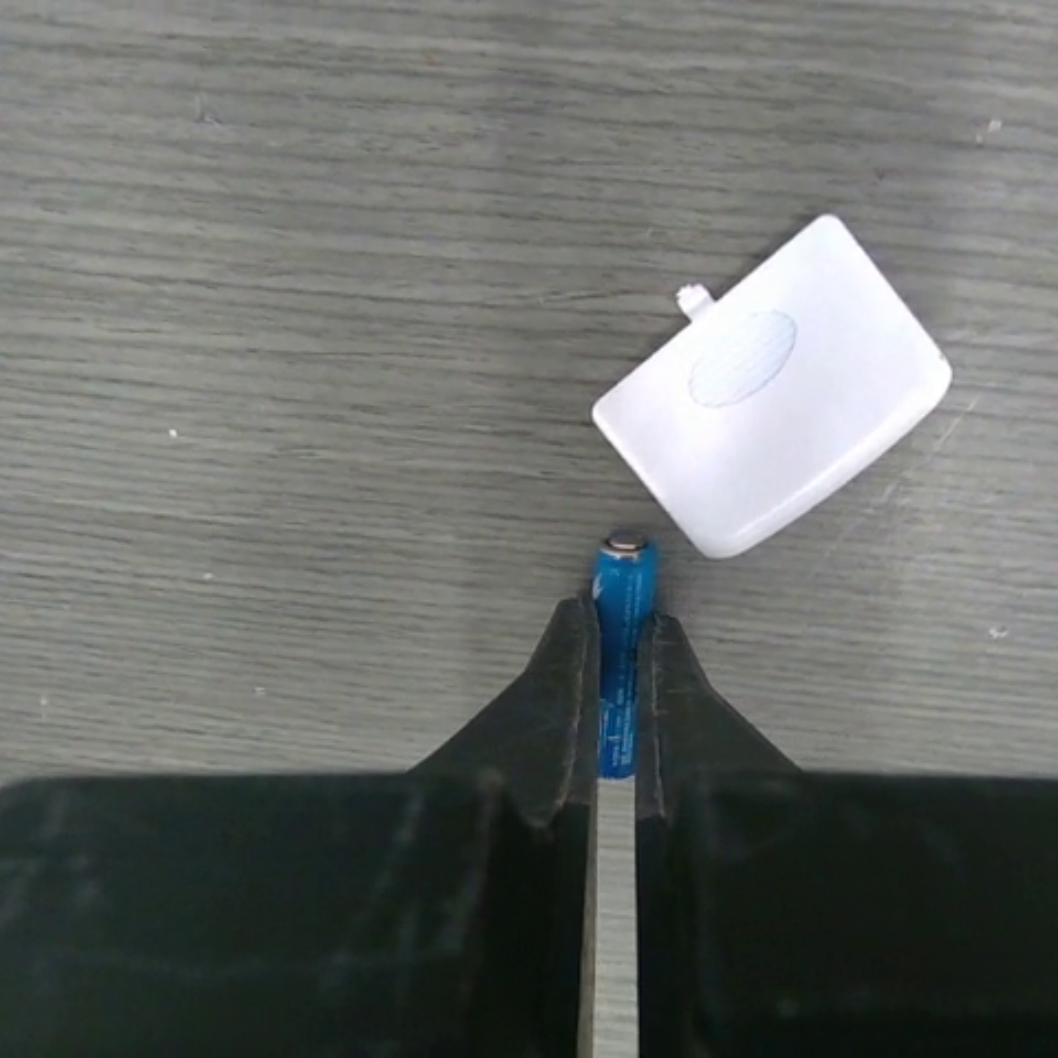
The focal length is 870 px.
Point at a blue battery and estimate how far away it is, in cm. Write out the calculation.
Pixel: (627, 578)
Endpoints: (611, 779), (627, 544)
Apparent size = sqrt((627 - 611)**2 + (779 - 544)**2) = 236 px
Actual size ~ 4.2 cm
Depth = focal length * actual size / apparent size = 870 * 4.2 / 236 = 15.5 cm
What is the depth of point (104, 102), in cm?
13.2
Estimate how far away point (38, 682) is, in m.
0.160
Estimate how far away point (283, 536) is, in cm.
15.1
